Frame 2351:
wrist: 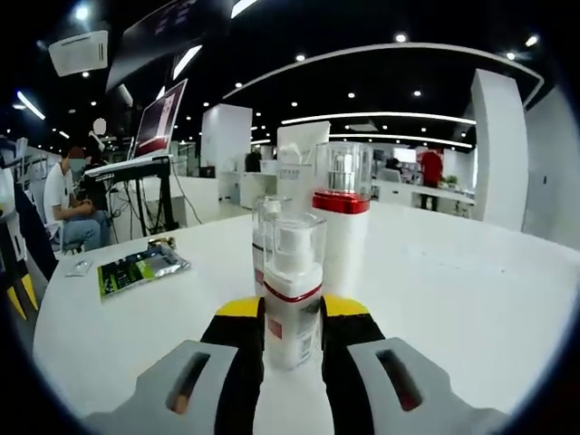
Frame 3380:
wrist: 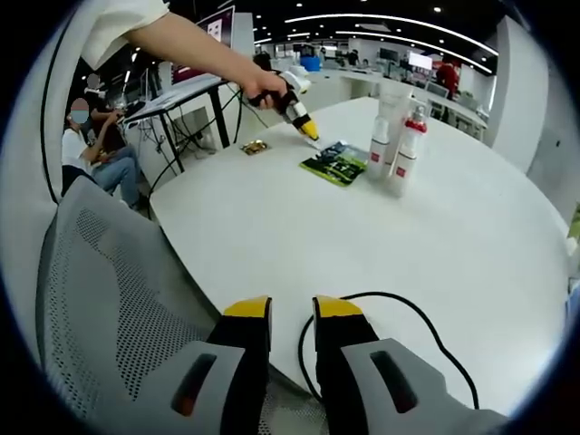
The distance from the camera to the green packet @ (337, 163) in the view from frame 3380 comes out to 36.6 centimeters.
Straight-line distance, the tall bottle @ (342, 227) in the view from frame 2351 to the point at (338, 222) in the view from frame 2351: 0.4 centimeters.
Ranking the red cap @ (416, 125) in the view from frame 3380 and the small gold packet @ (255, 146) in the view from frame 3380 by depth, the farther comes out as the small gold packet.
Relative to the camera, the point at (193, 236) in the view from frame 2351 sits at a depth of 38.0 centimeters.
